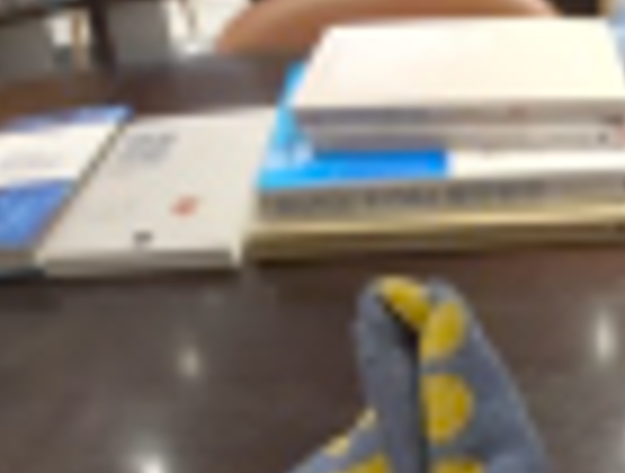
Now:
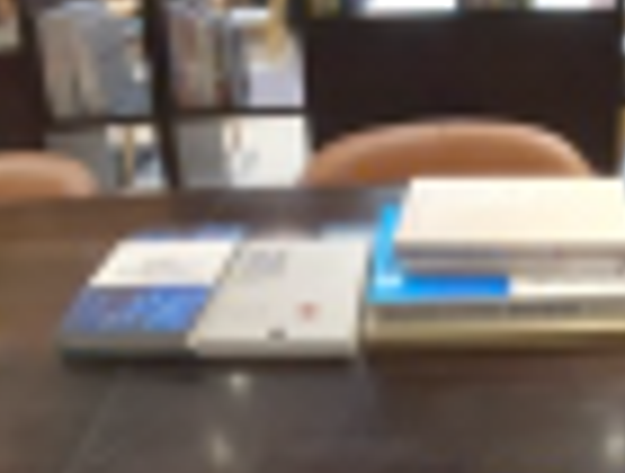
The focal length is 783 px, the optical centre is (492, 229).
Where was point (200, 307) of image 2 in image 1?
[56, 211]
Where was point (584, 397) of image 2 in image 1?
[556, 318]
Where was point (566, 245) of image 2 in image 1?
[529, 104]
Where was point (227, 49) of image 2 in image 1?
out of view
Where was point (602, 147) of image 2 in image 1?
[580, 2]
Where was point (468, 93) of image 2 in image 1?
out of view
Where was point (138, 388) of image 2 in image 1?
out of view
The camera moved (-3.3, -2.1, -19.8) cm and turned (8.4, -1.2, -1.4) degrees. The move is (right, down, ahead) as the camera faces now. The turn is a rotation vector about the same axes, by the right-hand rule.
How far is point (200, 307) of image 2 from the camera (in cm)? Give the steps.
Same point in image 1: (56, 211)
Lens distortion: too large to triangulate
Estimated depth: about 71.4 cm
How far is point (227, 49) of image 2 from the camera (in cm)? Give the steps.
Same point in image 1: out of view, so can't triangulate
Estimated depth: about 180.6 cm
